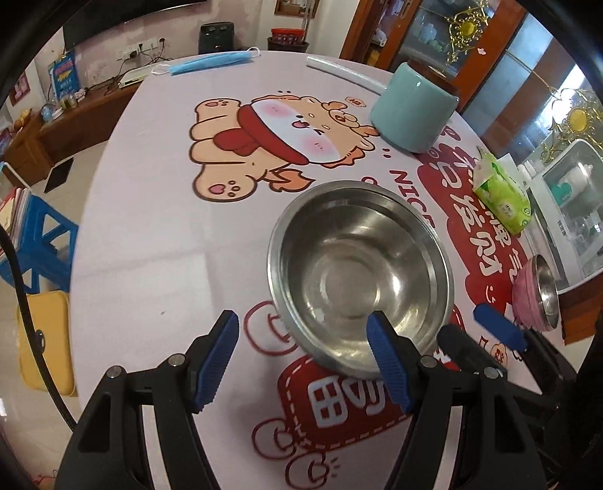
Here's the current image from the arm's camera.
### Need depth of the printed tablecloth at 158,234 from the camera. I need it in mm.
180 mm

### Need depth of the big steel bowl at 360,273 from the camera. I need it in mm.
199 mm

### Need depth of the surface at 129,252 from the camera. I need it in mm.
167 mm

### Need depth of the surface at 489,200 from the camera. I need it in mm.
294 mm

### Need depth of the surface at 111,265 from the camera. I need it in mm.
158 mm

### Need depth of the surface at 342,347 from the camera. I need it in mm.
170 mm

